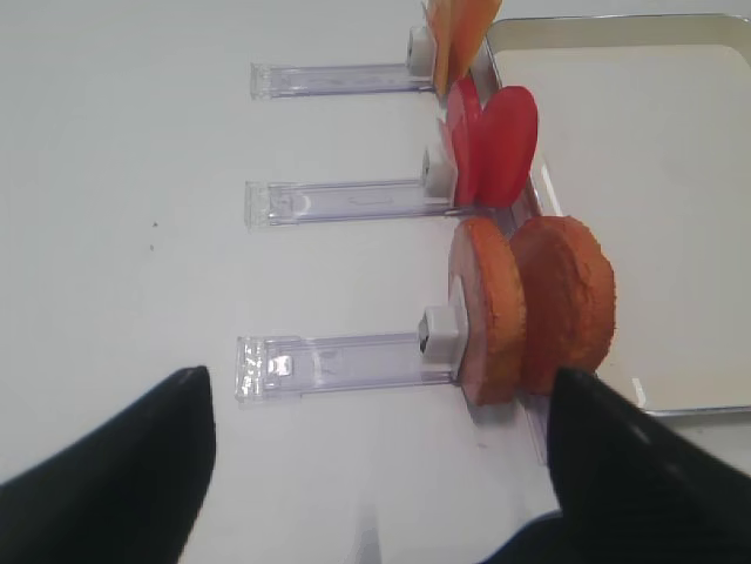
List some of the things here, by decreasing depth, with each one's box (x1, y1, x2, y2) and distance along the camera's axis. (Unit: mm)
clear plastic rail: [251, 63, 433, 100]; 494 mm
white plastic tray: [473, 15, 751, 415]; 467 mm
orange foam piece: [426, 0, 453, 98]; 451 mm
clear plastic rail: [245, 179, 471, 229]; 412 mm
clear plastic rail: [236, 333, 452, 403]; 336 mm
brown foam disc: [510, 216, 615, 395]; 269 mm
brown foam disc: [449, 217, 526, 405]; 267 mm

